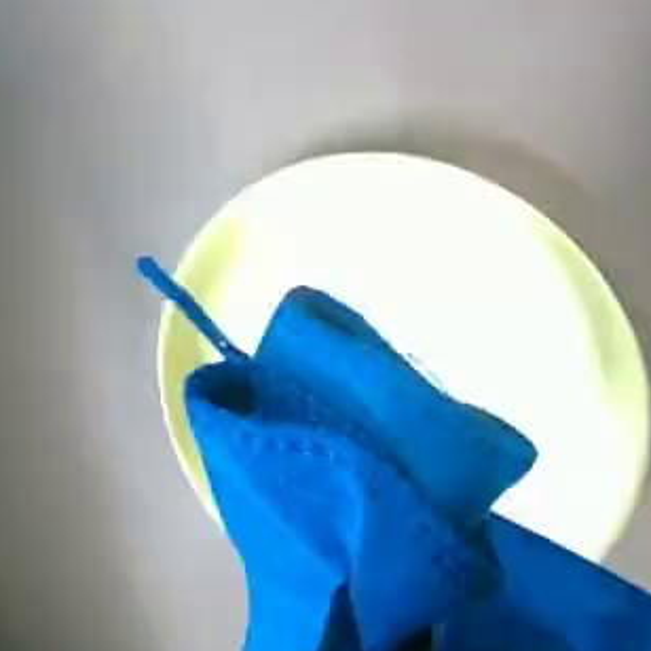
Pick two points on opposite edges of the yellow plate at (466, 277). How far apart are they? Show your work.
Physical size: about 16.9 cm
Edge pixels: (247, 188), (650, 445)
Size in the image = sqrt((650 - 247)^2 + (445 - 188)^2) = 478 px
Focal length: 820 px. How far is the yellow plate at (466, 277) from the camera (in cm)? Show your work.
Depth = focal length * physical size / size in the image = 820 * 16.9 / 478 = 29.0 cm
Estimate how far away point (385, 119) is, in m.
0.279
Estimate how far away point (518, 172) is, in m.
0.274
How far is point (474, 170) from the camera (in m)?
0.277
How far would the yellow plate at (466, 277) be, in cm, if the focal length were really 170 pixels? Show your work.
Depth = focal length * physical size / size in the image = 170 * 16.9 / 478 = 6.0 cm
